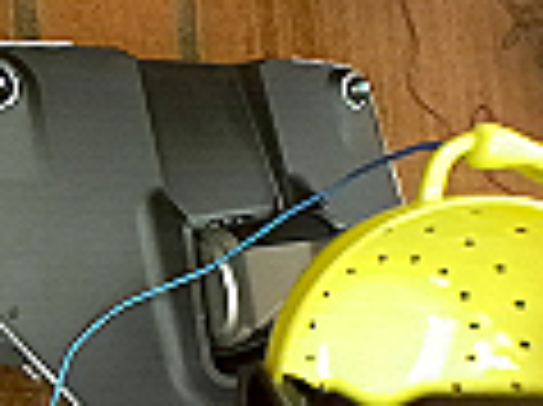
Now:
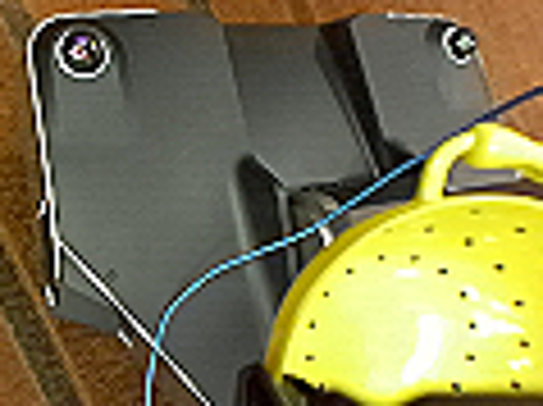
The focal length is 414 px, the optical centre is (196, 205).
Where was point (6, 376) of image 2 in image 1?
out of view
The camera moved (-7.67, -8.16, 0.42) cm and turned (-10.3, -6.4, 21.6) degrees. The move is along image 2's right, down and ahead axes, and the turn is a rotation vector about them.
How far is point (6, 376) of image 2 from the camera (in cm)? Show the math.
In image 1: out of view, so can't triangulate
Depth: about 64.9 cm
